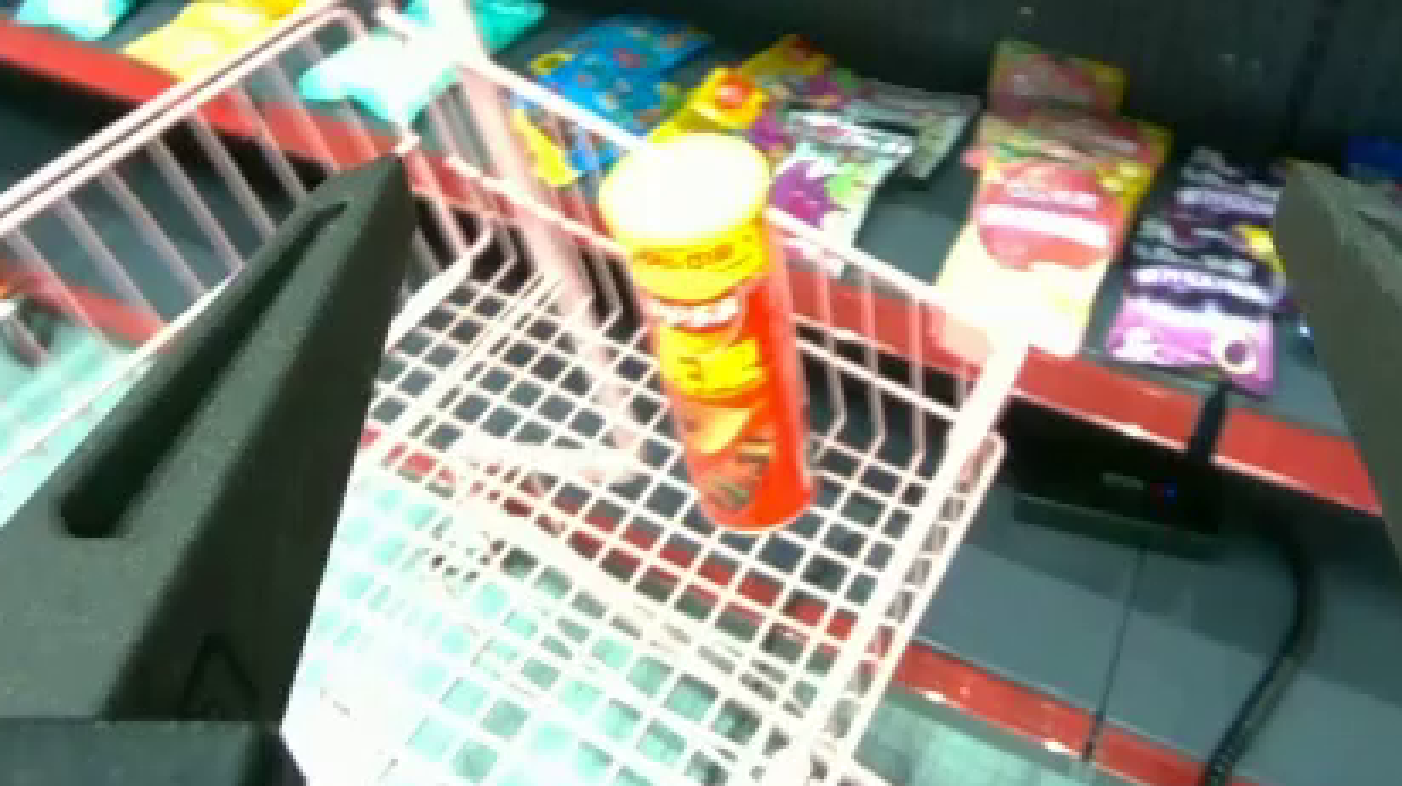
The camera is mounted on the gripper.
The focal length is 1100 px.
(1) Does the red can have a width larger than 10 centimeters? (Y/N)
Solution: N
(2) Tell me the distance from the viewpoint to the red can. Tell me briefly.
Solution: 46.7 centimeters, roughly.
